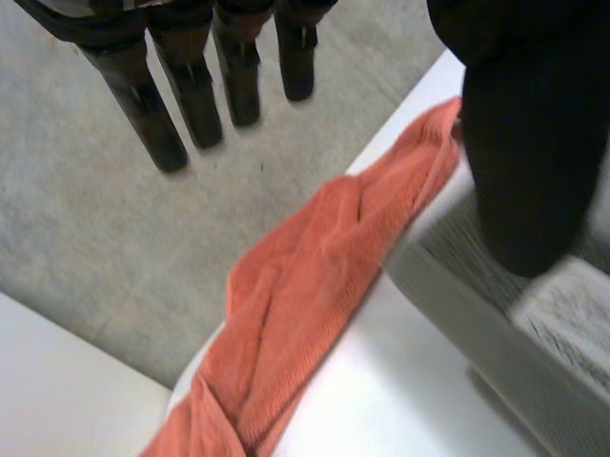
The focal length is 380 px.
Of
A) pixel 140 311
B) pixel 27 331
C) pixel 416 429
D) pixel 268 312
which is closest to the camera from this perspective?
pixel 416 429

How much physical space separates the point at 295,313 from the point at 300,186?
27.2 centimetres

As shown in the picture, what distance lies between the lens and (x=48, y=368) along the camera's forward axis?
1.500ft

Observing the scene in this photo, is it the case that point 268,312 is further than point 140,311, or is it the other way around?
point 140,311

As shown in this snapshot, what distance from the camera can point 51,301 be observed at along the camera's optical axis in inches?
20.91

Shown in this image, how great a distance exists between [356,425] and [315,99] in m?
0.452

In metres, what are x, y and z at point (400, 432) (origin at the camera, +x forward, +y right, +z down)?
(0.167, 0.043, 0.090)

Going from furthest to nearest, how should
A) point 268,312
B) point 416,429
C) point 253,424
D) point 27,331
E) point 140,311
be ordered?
1. point 140,311
2. point 27,331
3. point 268,312
4. point 253,424
5. point 416,429

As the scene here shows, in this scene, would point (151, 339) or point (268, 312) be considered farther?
point (151, 339)

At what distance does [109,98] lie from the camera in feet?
1.609

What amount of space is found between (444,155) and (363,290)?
0.375ft

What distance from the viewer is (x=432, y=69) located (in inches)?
21.23

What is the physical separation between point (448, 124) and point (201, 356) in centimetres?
46.5

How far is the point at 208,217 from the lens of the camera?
0.545m

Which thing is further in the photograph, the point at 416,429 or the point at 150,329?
the point at 150,329

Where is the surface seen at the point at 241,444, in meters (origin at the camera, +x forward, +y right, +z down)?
(0.239, -0.041, 0.137)

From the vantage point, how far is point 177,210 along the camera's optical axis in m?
0.536

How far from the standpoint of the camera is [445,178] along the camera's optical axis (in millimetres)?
274

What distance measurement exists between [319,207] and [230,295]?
0.164 meters

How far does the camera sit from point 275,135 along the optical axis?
0.538 m

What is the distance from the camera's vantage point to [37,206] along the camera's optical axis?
1.648 feet

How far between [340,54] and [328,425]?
485 millimetres

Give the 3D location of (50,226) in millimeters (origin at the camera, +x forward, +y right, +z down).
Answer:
(510, -352, -8)
